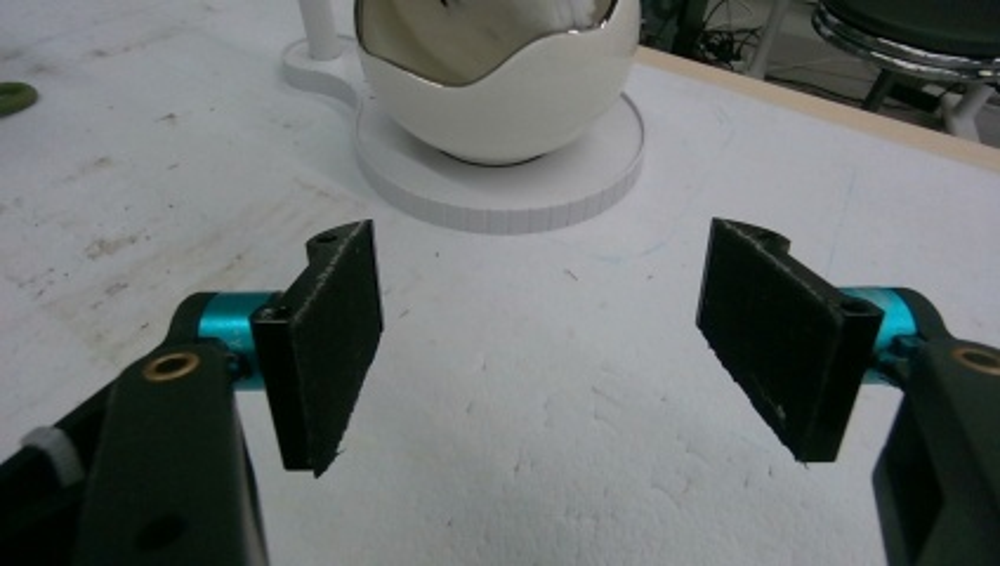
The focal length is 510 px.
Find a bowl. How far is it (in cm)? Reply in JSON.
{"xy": [496, 81], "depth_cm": 20.3}
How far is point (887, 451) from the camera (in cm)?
7.2
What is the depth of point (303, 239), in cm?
24.5
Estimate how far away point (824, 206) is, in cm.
27.2
